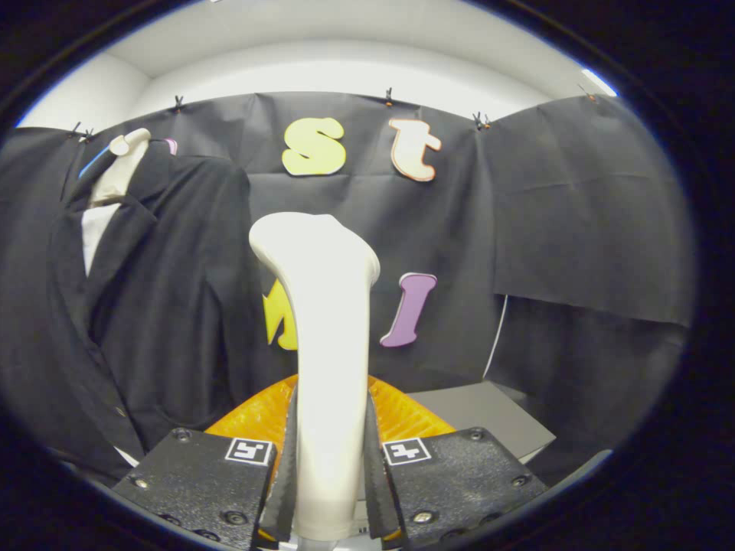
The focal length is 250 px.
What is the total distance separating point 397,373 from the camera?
2.771 ft

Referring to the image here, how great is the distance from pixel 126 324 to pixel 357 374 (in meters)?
0.285

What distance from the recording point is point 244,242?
0.257 m

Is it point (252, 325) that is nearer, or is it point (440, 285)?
point (252, 325)

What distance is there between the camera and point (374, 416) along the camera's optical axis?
0.094 metres

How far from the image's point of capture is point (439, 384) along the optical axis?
2.881 feet

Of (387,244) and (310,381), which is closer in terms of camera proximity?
(310,381)

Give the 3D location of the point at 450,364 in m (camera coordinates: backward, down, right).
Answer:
(-0.866, 0.381, 0.327)

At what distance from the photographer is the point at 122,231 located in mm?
177

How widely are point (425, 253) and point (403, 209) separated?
174 mm

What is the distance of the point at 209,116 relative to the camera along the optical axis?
22.06 inches

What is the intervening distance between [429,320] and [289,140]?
0.819 metres

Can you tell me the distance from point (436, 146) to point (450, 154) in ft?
0.219

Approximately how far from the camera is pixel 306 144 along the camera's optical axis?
0.654 m

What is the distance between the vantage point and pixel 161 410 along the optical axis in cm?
19.0

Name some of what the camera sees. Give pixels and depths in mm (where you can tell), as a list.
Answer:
- pale mannequin bust (118, 171)
- cream-white garment steamer (323, 321): 119 mm
- dark suit jacket (158, 306): 200 mm

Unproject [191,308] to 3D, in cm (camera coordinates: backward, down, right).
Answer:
(-21.2, 3.9, -18.2)

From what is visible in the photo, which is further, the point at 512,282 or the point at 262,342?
the point at 512,282
